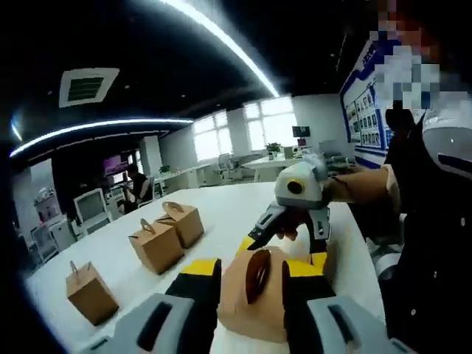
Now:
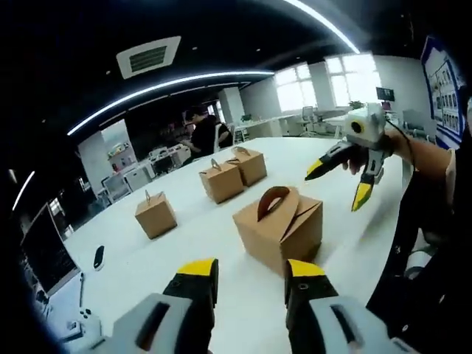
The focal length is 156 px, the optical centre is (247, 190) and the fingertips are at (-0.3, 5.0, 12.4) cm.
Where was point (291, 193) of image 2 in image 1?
[273, 257]
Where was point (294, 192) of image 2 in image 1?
[275, 255]
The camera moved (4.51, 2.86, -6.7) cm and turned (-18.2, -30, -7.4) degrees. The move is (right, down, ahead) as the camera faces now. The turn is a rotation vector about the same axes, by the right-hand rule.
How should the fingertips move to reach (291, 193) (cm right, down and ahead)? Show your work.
In image 1: (273, 257)
Lens distortion: small
Corrected for the turn = (273, 257) rotated by (18.2, 30, 7.4) degrees = (359, 221)
Shift in x = 359 - 291 = 68 px
Pixels from centre = 359 - 247 = 112 px
Depth = (focal length · move right - pixels from centre · move ahead) / shift = (156 · 4.51 - 112 · (-6.7)) / 68 = (703.56 - (-750.4)) / 68 = 1453.96 / 68 = 21.4 cm
Right of the camera ≈ 6.2 cm
Down from the camera ≈ 0.5 cm
Offset = (right, down, depth) - fingertips = (6.2, 0.5, 21.4) - (-0.3, 5.0, 12.4) = (6.5, -4.5, 9.0) cm
Between the fingers? no
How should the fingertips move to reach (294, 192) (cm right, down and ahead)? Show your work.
In image 1: (275, 255)
Lens distortion: small
Corrected for the turn = (275, 255) rotated by (18.2, 30, 7.4) degrees = (363, 219)
Shift in x = 363 - 294 = 69 px
Pixels from centre = 363 - 247 = 116 px
Depth = (focal length · move right - pixels from centre · move ahead) / shift = (156 · 4.51 - 116 · (-6.7)) / 69 = (703.56 - (-777.2)) / 69 = 1480.76 / 69 = 21.5 cm
Right of the camera ≈ 6.7 cm
Down from the camera ≈ 0.3 cm
Offset = (right, down, depth) - fingertips = (6.7, 0.3, 21.5) - (-0.3, 5.0, 12.4) = (7.0, -4.7, 9.1) cm
Between the fingers? no
